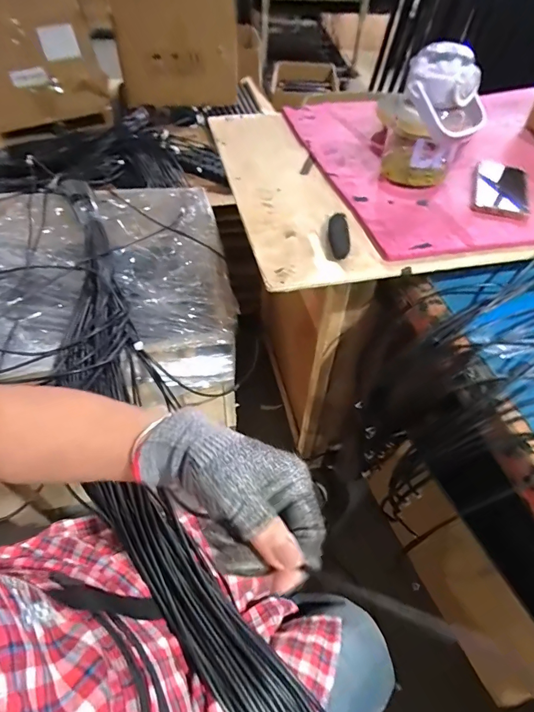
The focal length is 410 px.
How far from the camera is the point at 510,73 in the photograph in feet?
6.49

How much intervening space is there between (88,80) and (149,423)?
1.30 meters

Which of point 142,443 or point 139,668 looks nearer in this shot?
point 142,443

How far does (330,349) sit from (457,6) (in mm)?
1837

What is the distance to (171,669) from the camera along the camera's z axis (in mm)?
363

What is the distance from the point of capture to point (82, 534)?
1.544 feet

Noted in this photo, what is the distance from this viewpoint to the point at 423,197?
0.62 meters

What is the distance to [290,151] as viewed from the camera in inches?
30.48

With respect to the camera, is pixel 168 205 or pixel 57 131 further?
pixel 57 131

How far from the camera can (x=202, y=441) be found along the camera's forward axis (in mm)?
275

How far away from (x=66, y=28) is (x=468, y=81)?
40.47 inches

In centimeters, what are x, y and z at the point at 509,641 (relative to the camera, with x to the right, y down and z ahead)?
(41.6, 49.0, 70.0)

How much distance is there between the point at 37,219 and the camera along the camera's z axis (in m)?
0.88

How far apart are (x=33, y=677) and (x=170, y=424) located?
151mm

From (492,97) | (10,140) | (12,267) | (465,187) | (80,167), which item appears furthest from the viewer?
(10,140)

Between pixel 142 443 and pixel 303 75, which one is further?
pixel 303 75

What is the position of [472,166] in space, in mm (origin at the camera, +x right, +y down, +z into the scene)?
(344, -318, 683)

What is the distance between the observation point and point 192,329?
667mm

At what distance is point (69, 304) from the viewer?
71.0cm

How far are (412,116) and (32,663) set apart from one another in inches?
30.40

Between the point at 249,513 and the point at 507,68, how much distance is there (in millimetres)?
2549

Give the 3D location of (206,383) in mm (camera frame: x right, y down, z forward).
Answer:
(-104, 47, 703)

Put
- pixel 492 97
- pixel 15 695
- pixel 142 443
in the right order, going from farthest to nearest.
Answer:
pixel 492 97 → pixel 142 443 → pixel 15 695
